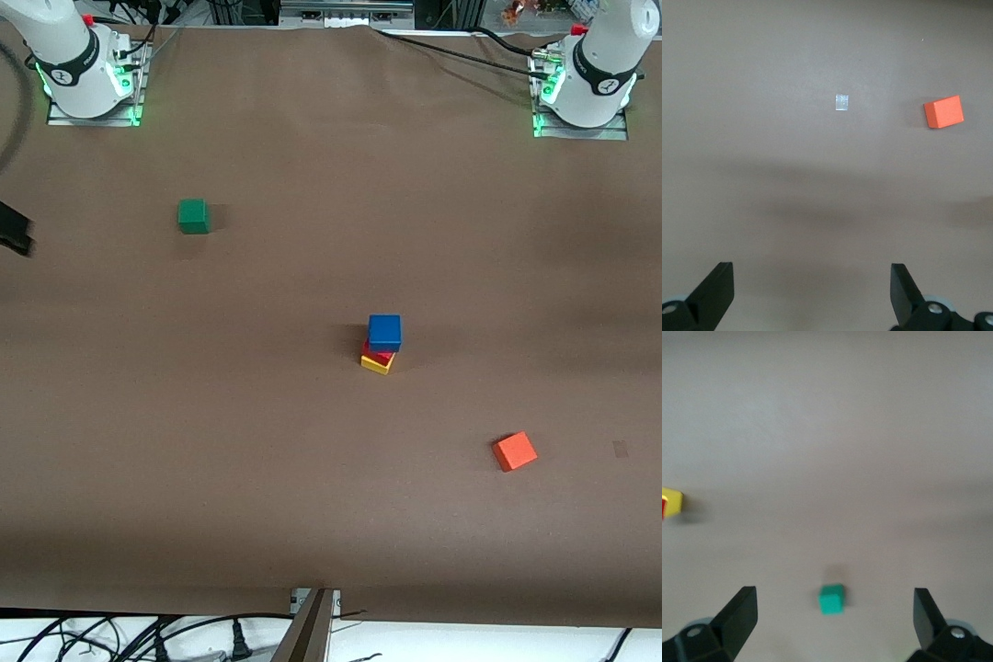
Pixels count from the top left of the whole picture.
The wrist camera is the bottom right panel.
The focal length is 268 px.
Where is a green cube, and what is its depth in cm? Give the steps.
Pixel: (832, 598)
Edges: (831, 584), (831, 614)
Apparent span = 614 - 584 = 30 px
Real span ≈ 6.8 cm
Depth = focal length · real span / apparent span = 268 · 6.8 / 30 = 60.7 cm
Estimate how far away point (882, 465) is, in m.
0.579
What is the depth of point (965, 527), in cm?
59.8
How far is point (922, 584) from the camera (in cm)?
63.6
